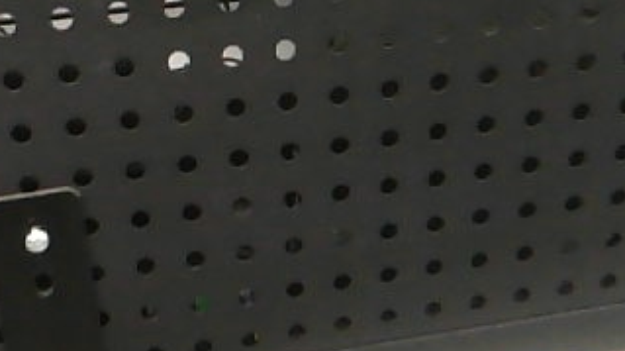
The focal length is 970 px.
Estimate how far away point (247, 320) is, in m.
0.313
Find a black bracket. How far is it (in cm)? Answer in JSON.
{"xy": [34, 234], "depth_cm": 28.7}
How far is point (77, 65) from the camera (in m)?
0.273
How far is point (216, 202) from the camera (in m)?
0.295
